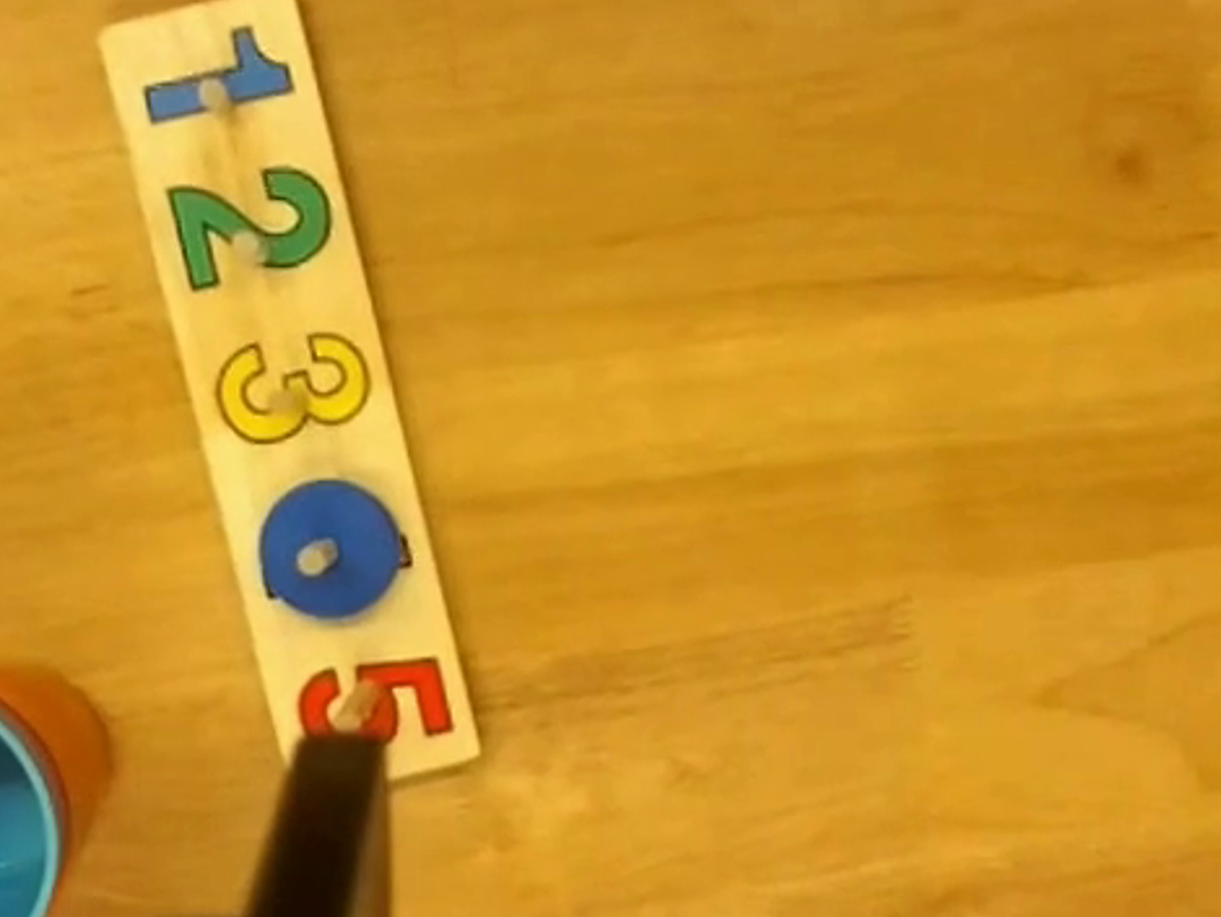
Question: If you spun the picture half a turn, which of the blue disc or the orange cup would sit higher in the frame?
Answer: The orange cup

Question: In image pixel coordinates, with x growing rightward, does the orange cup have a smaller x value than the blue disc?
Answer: Yes

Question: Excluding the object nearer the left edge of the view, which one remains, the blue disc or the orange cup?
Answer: The blue disc

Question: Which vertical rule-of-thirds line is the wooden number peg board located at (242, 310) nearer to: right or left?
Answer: Left

